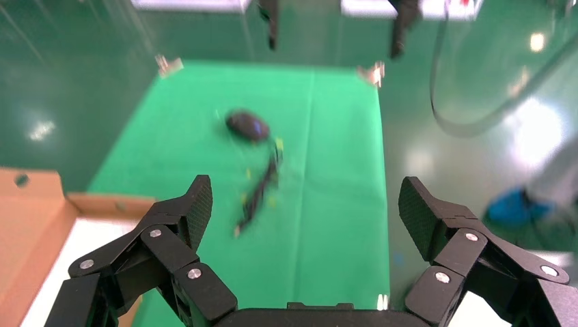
<question>how far away is the mouse at (x=247, y=125) from the camera in this shot</question>
<answer>Approx. 24.7 inches.</answer>
<question>how far away is pixel (x=145, y=201) from the camera in this shot</question>
<answer>Approx. 20.2 inches.</answer>
<question>how far away is pixel (x=149, y=171) from the camera in this shot</question>
<answer>Approx. 23.3 inches.</answer>
<question>how far away is pixel (x=175, y=156) from the camera in this shot</question>
<answer>Approx. 24.1 inches.</answer>
